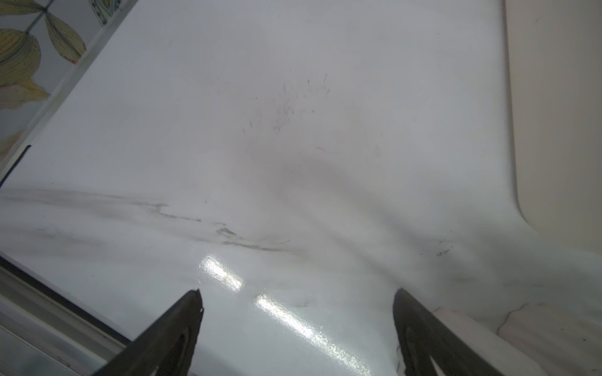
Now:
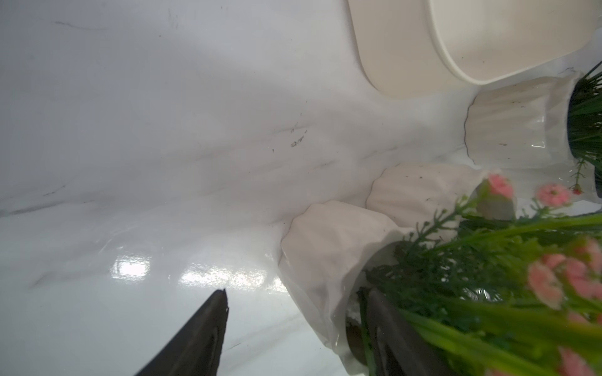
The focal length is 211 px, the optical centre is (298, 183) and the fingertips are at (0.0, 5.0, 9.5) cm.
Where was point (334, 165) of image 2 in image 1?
[472, 283]
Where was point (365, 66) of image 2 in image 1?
[524, 204]
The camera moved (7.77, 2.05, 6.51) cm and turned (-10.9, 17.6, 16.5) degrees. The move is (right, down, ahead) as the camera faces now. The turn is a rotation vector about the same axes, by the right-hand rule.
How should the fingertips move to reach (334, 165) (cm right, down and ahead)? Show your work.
Match in image 1: (472, 283)
Lens distortion: small
Corrected for the turn = (472, 283) rotated by (10.9, -17.6, -16.5) degrees = (389, 192)
Disparity in x = 389 - 334 = 55 px
Pixels from centre = 389 - 298 = 91 px
Depth = (focal length * move right - pixels from centre * move ahead) / disparity = (211 * 7.77 - 91 * 6.51) / 55 = (1639.47 - 592.41) / 55 = 1047.06 / 55 = 19.0 cm
Right of the camera = (x - centre x) * depth / focal length = (334 - 298) * 19.0 / 211 = 3.2 cm
Down from the camera = (y - centre y) * depth / focal length = (165 - 183) * 19.0 / 211 = -1.6 cm
Offset = (right, down, depth) - fingertips = (3.2, -1.6, 19.0) - (0.0, 5.0, 9.5) = (3.2, -6.6, 9.5) cm
Between the fingers? no
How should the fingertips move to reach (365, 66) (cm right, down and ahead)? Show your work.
Match in image 1: (524, 204)
Lens distortion: small, but non-square pixels can throw off triangulation
Depth by eye ~ 18.7 cm
Right of the camera ~ 6.0 cm
Down from the camera ~ -9.7 cm
Offset = (right, down, depth) - fingertips = (6.0, -9.7, 18.7) - (0.0, 5.0, 9.5) = (6.0, -14.7, 9.2) cm
Between the fingers? no
